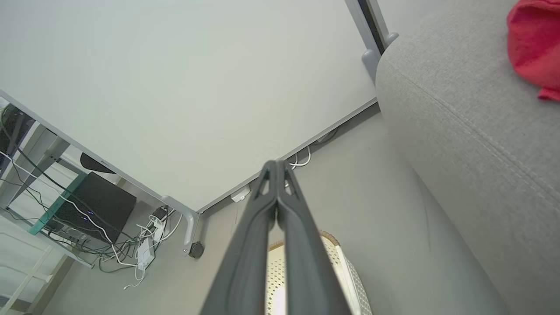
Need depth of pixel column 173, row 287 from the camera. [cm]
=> roughly 88.1 cm
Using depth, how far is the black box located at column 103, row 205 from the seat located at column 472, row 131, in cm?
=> roughly 219.0 cm
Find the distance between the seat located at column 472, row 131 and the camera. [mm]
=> roughly 205 mm
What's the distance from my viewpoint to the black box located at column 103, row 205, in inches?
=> roughly 65.1 in
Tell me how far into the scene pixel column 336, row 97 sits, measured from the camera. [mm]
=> roughly 728 mm
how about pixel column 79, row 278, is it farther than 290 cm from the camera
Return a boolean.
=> false
